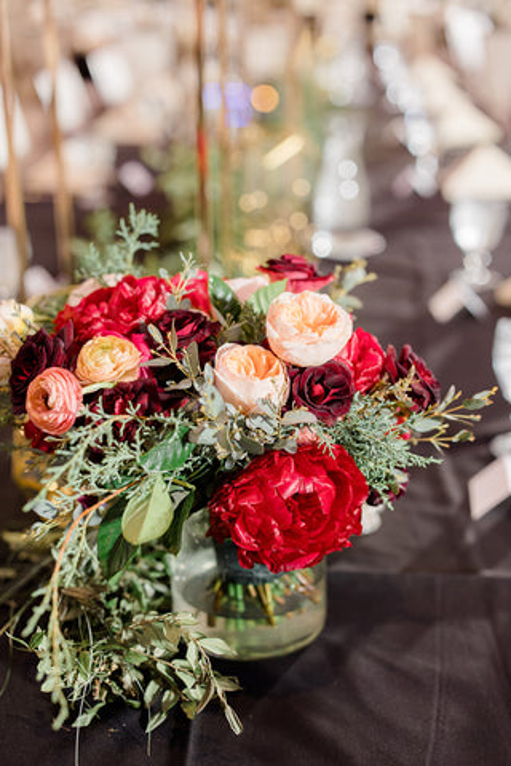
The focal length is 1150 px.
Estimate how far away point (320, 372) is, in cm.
81.3
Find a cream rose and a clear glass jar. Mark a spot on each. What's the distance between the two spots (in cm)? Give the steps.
Cream rose: at (307, 327), depth ≈ 80.7 cm
Clear glass jar: at (246, 597), depth ≈ 92.6 cm
Gap across the image ≈ 21.6 cm
Depth gap = 92.6 - 80.7 = 11.9 cm
Total distance = sqrt(gap across the image^2 + depth gap^2) = sqrt(21.6^2 + 11.9^2) = 24.7 cm
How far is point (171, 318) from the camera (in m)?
0.84
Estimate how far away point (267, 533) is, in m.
0.80
